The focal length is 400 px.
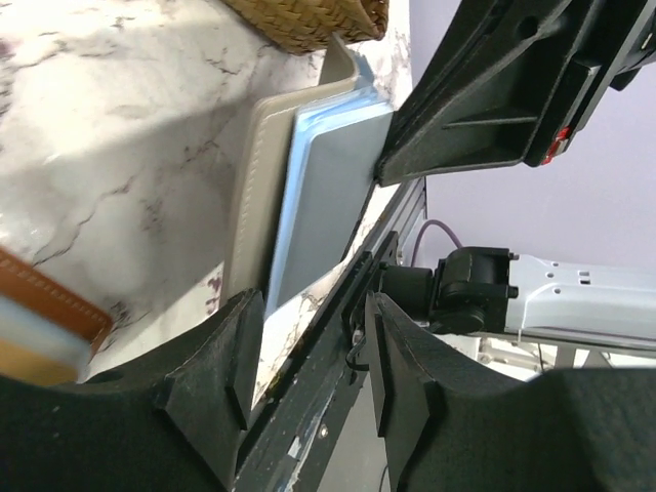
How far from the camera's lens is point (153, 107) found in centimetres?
16.3

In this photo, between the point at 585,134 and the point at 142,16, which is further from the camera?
the point at 585,134

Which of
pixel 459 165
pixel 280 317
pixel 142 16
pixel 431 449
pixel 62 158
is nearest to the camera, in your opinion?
pixel 431 449

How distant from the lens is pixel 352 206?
7.07 inches

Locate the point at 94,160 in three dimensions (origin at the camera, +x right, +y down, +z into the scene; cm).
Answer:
(-8.4, -3.2, 14.1)

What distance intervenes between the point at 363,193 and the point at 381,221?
326 millimetres

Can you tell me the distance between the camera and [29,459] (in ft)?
0.136

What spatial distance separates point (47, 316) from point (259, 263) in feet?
0.222

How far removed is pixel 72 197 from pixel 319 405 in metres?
0.275

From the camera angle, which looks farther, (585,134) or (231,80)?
(585,134)

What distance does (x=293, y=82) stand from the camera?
271 millimetres

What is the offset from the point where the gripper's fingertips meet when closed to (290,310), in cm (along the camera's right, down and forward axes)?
(-2.3, 2.4, 14.1)

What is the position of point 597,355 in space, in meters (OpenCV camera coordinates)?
(0.497, 0.195, 0.743)

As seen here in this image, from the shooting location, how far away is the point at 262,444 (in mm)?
270

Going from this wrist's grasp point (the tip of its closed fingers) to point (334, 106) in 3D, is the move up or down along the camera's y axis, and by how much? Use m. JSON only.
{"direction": "up", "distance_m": 0.067}

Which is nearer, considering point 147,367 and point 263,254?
point 147,367

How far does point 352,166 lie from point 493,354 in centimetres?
142.7

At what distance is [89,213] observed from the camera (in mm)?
141

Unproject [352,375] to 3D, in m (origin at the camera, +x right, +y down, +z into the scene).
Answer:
(0.021, 0.130, 0.417)

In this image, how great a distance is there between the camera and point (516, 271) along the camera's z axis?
0.401 m

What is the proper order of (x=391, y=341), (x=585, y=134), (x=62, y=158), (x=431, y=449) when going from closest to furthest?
(x=431, y=449)
(x=391, y=341)
(x=62, y=158)
(x=585, y=134)

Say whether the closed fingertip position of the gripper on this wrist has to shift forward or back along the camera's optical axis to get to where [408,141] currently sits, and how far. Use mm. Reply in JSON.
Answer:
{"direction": "forward", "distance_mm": 21}

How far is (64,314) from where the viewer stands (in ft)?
0.422

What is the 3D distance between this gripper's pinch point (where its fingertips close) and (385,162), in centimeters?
6.9

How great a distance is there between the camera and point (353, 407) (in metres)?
0.435

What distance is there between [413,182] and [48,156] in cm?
59.0

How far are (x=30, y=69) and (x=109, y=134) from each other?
1.19 inches
